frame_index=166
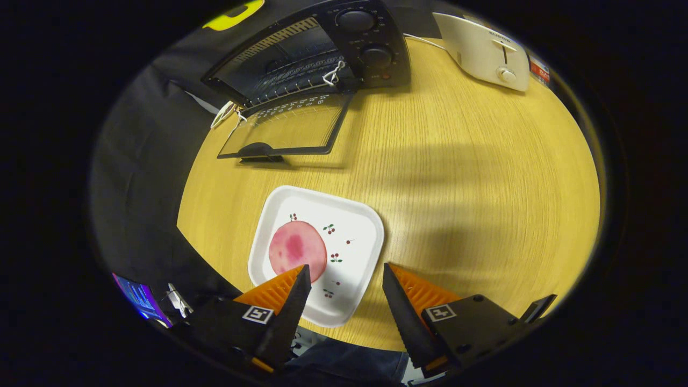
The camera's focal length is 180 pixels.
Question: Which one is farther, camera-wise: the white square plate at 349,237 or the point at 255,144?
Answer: the point at 255,144

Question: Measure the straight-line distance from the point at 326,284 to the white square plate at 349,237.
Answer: roughly 6.7 cm

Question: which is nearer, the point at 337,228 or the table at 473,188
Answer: the table at 473,188

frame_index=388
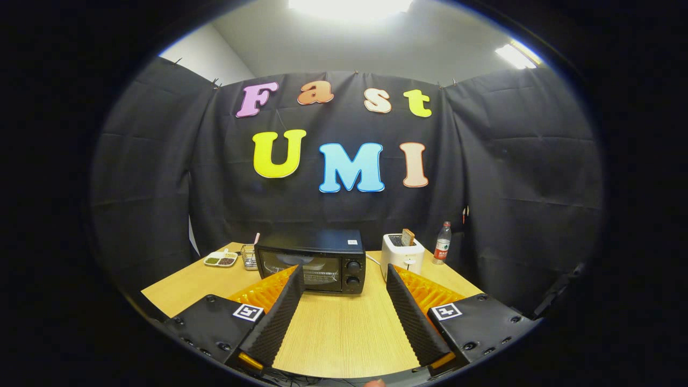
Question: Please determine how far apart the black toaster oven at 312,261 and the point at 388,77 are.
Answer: roughly 142.2 cm

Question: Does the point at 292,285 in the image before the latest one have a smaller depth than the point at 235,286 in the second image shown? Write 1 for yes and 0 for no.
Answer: 1

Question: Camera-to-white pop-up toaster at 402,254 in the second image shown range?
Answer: roughly 51.2 cm

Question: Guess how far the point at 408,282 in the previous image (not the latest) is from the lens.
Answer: roughly 11.0 cm

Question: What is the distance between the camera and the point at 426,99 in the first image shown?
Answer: roughly 17.4 cm

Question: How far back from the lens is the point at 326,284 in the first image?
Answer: roughly 17.0 cm

